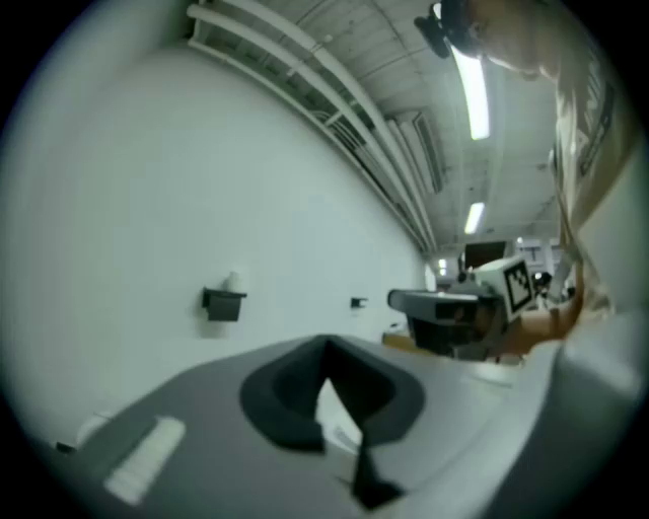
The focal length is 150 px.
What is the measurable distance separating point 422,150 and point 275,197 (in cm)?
157.1

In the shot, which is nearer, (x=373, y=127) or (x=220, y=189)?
(x=220, y=189)

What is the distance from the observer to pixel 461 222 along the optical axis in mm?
2504

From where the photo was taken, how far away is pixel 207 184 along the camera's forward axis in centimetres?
57.3

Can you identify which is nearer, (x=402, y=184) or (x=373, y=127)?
(x=373, y=127)

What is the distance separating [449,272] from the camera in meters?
4.910

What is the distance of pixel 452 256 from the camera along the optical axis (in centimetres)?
378.9

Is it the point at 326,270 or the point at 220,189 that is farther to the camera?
the point at 326,270

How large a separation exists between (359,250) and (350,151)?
3.329 ft

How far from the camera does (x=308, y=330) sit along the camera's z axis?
37.58 inches

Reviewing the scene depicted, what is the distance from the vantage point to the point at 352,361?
0.265 feet

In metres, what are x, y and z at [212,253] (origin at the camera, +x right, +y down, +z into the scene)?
(-0.507, -0.021, 0.592)

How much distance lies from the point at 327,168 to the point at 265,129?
584mm

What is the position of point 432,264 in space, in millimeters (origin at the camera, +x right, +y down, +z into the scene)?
(3642, 185, 4634)

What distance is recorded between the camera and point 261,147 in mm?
771

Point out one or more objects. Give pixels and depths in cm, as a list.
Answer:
- holder (222, 303): 53.4 cm
- white roll (233, 278): 57.9 cm

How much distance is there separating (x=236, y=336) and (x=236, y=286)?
10.78 inches

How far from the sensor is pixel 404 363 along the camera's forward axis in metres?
0.061
